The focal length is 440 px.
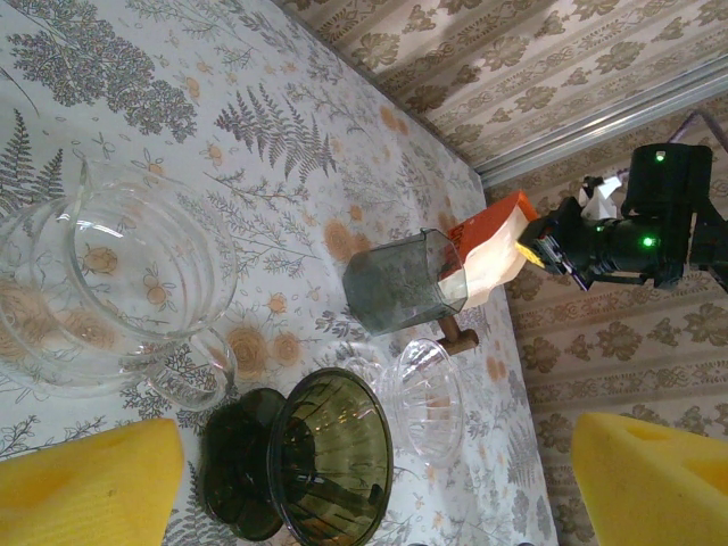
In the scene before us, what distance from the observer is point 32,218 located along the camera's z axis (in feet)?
0.795

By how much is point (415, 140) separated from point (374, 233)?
0.251 m

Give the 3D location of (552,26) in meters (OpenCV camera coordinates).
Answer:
(0.262, -0.351, 0.623)

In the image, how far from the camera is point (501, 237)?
0.590 meters

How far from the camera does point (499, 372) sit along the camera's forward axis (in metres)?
0.710

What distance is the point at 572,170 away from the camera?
2.843ft

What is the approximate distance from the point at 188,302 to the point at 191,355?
0.037 meters

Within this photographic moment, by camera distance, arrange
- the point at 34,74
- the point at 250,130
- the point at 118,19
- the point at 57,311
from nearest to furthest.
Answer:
the point at 57,311 < the point at 34,74 < the point at 118,19 < the point at 250,130

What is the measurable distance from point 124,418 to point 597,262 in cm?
45.2

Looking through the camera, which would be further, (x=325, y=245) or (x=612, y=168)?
(x=612, y=168)

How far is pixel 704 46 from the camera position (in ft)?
2.272

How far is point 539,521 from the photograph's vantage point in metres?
0.672

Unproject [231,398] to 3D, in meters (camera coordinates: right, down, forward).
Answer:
(-0.096, 0.088, 0.310)

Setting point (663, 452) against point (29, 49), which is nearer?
point (663, 452)

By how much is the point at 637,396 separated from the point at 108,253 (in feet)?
2.598

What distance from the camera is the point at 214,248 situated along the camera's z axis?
1.099 feet

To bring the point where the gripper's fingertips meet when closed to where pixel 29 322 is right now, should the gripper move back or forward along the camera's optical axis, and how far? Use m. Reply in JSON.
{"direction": "forward", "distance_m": 0.134}

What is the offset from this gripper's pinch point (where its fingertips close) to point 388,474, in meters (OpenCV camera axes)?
(0.012, 0.101, 0.202)

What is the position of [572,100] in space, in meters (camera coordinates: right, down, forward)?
(0.366, -0.309, 0.786)

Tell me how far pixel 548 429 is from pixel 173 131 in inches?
30.57

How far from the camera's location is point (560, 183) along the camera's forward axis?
34.53 inches

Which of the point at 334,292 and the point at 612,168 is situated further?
the point at 612,168

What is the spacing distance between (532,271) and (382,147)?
445 mm

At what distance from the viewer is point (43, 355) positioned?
0.751ft

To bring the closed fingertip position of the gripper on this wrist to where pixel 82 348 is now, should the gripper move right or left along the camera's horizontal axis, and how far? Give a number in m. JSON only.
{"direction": "left", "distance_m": 0.161}

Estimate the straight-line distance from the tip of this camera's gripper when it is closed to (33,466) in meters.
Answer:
0.061

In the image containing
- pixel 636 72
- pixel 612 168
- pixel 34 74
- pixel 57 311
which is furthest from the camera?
pixel 612 168
